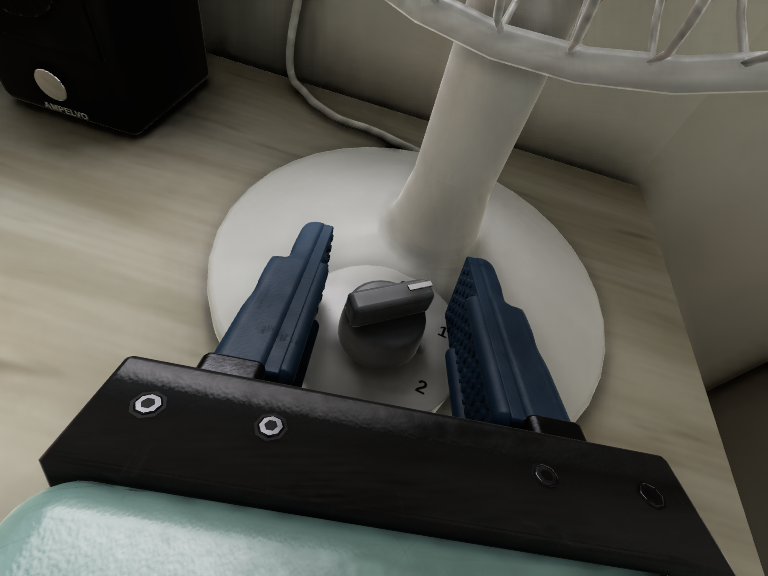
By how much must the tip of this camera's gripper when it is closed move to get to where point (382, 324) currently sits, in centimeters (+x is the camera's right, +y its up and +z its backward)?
(-0.4, -1.9, 1.4)

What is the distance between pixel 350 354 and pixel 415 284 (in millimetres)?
35

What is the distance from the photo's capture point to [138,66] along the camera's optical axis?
23.0 cm

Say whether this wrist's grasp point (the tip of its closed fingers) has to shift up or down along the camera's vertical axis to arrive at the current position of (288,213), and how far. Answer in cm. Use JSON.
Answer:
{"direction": "up", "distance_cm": 3.2}

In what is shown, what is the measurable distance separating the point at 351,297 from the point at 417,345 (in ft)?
0.105

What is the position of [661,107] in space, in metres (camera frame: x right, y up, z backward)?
(0.210, 0.137, -0.303)

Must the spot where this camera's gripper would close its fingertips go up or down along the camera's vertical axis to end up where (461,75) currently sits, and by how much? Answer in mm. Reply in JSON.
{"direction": "up", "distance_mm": 62}

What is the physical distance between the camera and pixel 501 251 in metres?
0.200

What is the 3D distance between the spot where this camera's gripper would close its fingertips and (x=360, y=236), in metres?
0.041

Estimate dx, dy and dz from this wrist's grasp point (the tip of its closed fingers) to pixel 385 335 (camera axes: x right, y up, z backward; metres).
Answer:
(-0.003, -0.022, 0.016)

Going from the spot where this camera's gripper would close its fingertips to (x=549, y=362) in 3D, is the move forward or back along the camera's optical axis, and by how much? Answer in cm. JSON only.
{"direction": "forward", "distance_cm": 2.8}

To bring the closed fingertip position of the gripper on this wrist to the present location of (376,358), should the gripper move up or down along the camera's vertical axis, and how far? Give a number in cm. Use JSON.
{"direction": "down", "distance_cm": 3.1}

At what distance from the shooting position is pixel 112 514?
0.045 meters

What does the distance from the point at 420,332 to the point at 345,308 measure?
0.091ft

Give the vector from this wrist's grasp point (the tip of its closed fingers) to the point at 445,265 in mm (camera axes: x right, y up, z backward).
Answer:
(24, 4, -26)

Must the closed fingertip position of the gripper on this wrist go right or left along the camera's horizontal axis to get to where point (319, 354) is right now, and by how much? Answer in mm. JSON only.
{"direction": "left", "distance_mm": 27}

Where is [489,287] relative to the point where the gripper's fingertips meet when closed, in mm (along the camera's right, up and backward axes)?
(31, -6, 23)

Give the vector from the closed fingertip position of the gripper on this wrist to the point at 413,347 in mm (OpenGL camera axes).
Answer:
(7, -27, 12)

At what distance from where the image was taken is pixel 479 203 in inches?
6.44

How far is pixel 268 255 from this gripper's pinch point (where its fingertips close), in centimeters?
6.6
